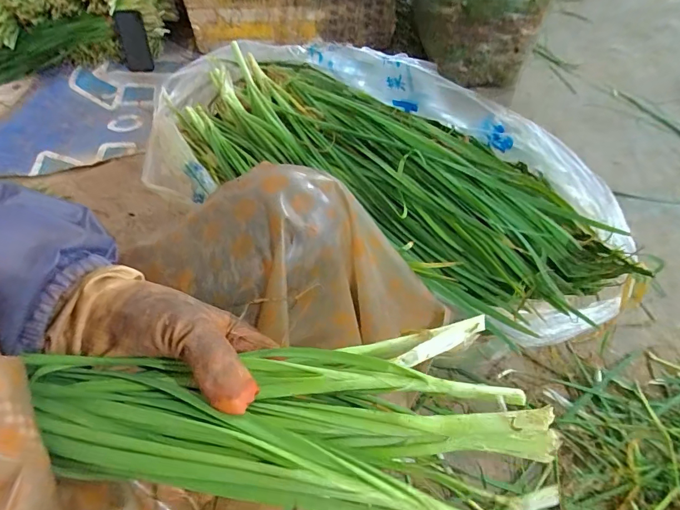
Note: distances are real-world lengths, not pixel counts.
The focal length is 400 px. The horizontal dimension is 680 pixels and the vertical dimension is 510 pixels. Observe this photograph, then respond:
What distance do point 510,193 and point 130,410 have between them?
0.430m

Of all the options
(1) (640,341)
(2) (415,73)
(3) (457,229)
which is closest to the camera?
(3) (457,229)

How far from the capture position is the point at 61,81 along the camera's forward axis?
1125 millimetres

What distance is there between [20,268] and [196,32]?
117.4 centimetres

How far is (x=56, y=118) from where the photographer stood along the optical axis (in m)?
1.044

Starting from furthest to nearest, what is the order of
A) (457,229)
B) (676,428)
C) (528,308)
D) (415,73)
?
(676,428)
(415,73)
(457,229)
(528,308)

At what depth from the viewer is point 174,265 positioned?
0.275m

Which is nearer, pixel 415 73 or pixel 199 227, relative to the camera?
pixel 199 227

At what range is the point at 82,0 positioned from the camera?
103.3cm

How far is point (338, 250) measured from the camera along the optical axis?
0.958 feet

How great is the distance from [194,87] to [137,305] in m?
0.500

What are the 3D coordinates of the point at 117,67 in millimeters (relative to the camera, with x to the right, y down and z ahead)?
(-638, -536, 1169)

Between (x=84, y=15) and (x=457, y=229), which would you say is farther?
(x=84, y=15)

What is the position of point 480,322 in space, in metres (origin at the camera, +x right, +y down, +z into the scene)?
(0.082, 0.039, 0.232)

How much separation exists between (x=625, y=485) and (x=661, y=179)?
727 mm

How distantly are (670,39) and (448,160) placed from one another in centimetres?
124.4

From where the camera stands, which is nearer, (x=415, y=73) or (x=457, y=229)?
(x=457, y=229)

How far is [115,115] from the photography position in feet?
3.460

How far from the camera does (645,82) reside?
3.655 ft

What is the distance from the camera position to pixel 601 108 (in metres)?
1.057

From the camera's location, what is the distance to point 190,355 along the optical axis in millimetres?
207

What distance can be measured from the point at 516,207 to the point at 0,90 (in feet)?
4.294

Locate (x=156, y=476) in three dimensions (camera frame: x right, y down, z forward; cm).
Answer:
(-9.1, 11.0, 19.8)
